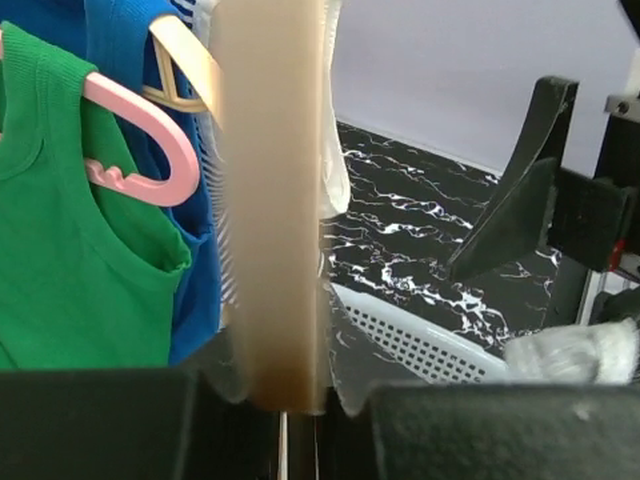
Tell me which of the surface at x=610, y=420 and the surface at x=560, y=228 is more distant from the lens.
The surface at x=560, y=228 is further.
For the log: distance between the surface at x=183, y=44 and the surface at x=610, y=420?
~0.311 m
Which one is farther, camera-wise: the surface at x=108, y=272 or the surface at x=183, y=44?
The surface at x=108, y=272 is more distant.
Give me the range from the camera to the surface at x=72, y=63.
The surface at x=72, y=63 sits about 0.262 m away.
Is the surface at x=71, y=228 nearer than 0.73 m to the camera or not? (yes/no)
yes
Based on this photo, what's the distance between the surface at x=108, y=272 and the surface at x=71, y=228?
Somewhere around 0.043 m.
